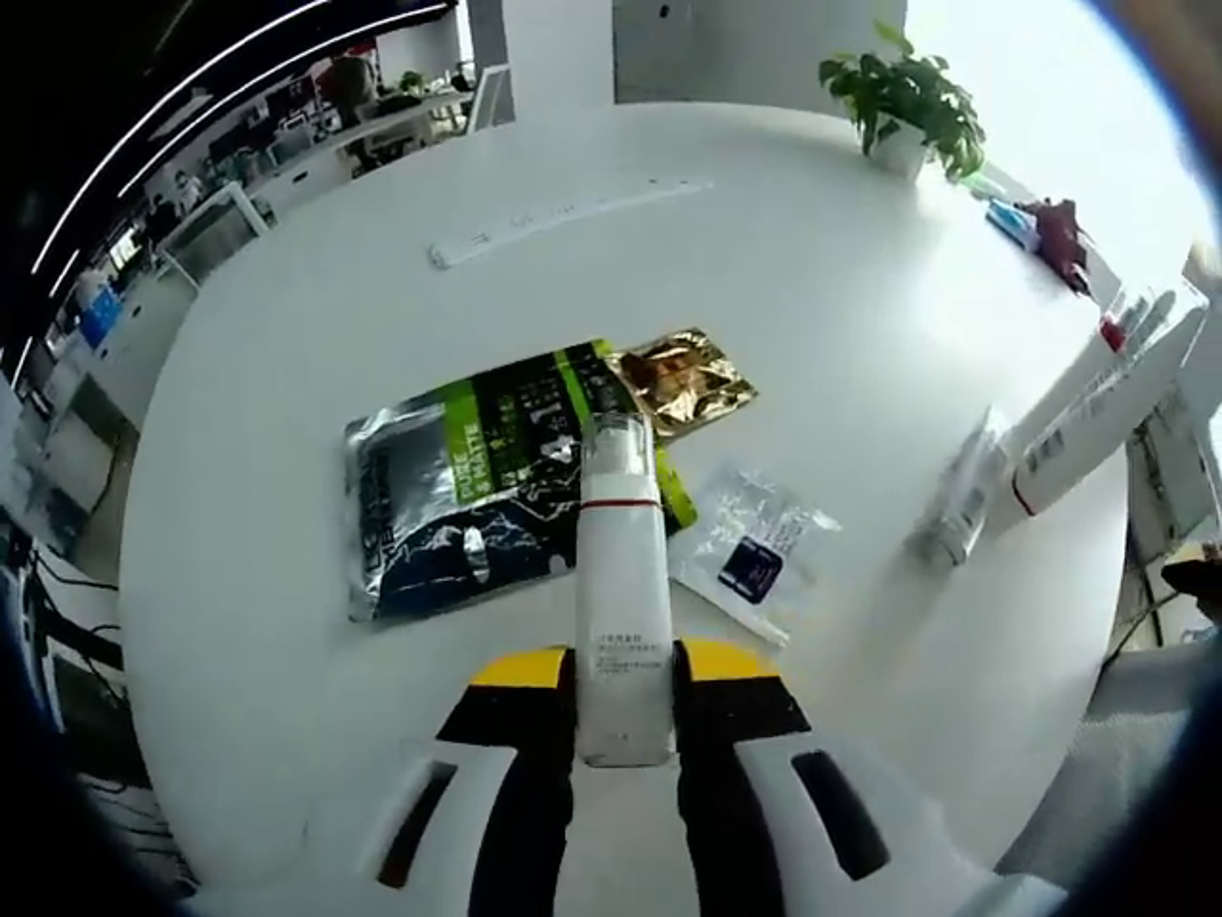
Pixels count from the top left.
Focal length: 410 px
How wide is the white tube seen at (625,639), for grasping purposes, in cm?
2.5 cm
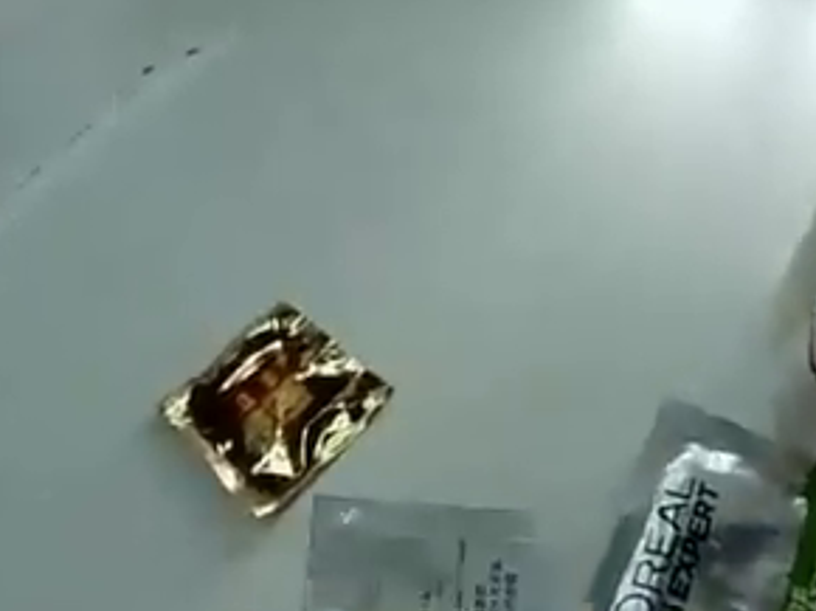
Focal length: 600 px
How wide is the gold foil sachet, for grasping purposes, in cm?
6.4 cm
